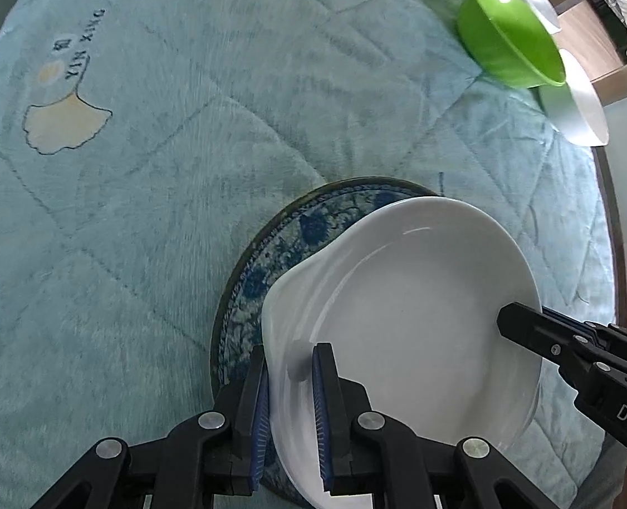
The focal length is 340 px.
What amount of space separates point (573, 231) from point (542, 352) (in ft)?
0.702

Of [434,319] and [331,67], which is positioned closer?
[434,319]

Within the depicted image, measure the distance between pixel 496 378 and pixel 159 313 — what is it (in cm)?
16.7

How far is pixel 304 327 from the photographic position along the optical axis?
11.4cm

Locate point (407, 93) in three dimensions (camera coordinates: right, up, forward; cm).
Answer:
(6.4, 10.8, 20.7)

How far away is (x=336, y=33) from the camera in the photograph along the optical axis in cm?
19.4

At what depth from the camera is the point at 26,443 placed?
104 millimetres

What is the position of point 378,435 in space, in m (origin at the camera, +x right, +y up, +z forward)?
(0.015, -0.040, 0.068)

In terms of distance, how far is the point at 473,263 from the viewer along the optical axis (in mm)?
146

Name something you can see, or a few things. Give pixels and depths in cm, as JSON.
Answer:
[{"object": "blue-patterned plate", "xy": [289, 235], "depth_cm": 15.8}, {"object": "table", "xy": [162, 146], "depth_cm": 14.9}, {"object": "white plate", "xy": [412, 324], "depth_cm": 13.2}]

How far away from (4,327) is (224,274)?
11.6cm

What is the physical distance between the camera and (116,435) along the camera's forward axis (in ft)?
0.407

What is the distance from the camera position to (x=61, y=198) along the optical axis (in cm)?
12.8

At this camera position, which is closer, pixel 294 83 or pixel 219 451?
pixel 219 451

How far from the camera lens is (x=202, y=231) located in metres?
0.152

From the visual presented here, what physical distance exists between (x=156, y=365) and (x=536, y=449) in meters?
0.319

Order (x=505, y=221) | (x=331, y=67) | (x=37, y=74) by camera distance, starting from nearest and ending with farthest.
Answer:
(x=37, y=74)
(x=331, y=67)
(x=505, y=221)

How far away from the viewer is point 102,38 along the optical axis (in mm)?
139
